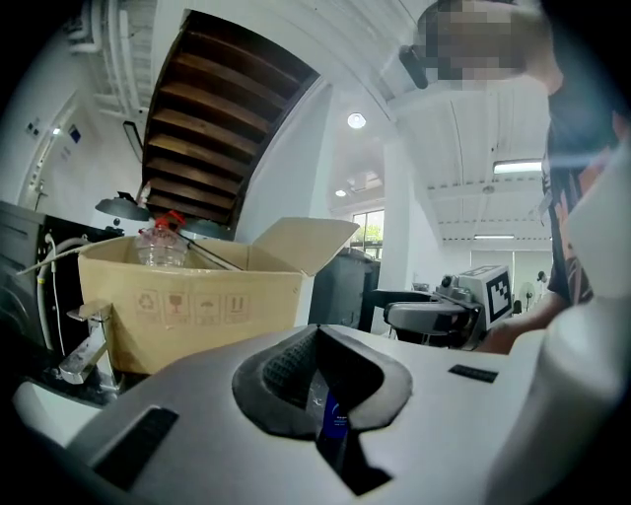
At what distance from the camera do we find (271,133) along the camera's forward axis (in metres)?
1.252

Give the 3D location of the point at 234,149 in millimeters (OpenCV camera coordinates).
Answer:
(-875, -1089, 1293)

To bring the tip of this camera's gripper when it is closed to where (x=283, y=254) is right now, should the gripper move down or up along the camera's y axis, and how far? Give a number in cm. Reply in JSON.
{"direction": "up", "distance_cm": 3.8}

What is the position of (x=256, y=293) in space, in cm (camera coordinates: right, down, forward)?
(-13.0, 9.4, 30.8)

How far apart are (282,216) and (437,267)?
6.113 metres

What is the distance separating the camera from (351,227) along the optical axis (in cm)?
50.7

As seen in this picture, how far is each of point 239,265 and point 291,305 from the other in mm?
545

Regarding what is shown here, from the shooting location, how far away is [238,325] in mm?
288

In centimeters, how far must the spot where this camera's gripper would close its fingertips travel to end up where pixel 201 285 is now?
25.9

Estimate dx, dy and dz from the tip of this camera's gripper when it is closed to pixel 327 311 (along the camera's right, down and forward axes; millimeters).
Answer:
(66, 322, 775)

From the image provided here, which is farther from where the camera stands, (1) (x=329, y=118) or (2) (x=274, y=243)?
(1) (x=329, y=118)

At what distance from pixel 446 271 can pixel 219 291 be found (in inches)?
255.34

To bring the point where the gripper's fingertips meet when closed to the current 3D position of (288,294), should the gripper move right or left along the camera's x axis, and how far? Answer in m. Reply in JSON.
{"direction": "left", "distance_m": 0.077}

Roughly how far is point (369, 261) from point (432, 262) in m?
5.444

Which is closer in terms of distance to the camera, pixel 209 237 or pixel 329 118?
pixel 329 118

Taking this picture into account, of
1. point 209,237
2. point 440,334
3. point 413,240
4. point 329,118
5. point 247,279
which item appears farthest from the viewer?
point 413,240

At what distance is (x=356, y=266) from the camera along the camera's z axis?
3.530ft

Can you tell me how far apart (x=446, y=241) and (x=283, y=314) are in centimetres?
652.0

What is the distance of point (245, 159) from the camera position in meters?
1.459

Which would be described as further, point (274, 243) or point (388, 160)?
point (388, 160)

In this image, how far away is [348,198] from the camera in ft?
17.325

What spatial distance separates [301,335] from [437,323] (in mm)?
146

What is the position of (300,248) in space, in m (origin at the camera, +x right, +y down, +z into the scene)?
(-0.057, -0.010, 0.534)

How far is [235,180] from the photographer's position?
1640 millimetres

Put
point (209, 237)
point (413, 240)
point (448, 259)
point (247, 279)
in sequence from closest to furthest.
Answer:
point (247, 279) < point (209, 237) < point (413, 240) < point (448, 259)

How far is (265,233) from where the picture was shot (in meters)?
0.827

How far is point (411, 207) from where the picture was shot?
1.173 m
